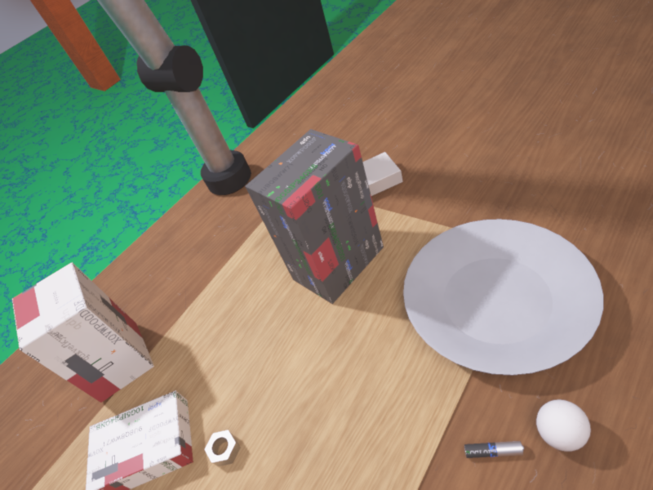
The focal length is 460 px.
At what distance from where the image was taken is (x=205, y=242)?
24.86 inches

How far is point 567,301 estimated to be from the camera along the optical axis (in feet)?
1.42

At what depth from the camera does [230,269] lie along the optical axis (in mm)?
582

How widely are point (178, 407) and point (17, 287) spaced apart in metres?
1.70

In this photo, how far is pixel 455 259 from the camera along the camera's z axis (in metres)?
0.50

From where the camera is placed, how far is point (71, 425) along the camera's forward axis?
49.3 cm

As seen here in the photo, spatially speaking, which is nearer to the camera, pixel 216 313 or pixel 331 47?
pixel 216 313

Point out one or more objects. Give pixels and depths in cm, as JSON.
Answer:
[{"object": "plate", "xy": [503, 296], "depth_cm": 45.8}, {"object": "box", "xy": [319, 212], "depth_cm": 42.9}, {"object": "nut", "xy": [215, 445], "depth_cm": 42.9}, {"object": "battery", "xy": [494, 449], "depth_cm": 36.7}]

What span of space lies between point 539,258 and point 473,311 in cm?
9.0

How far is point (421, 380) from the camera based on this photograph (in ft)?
1.40

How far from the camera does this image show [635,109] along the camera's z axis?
0.59 meters

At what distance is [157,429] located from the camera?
433 millimetres

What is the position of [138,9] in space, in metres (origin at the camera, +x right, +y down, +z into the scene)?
(-0.203, -0.254, 0.496)

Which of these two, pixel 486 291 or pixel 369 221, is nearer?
pixel 486 291

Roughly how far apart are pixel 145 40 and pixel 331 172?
283 millimetres

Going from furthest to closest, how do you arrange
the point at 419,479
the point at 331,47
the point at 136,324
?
the point at 331,47 → the point at 136,324 → the point at 419,479

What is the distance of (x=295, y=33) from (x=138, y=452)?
2.04 metres

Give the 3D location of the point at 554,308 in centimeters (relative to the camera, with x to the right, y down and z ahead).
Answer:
(21.6, 6.0, 43.5)
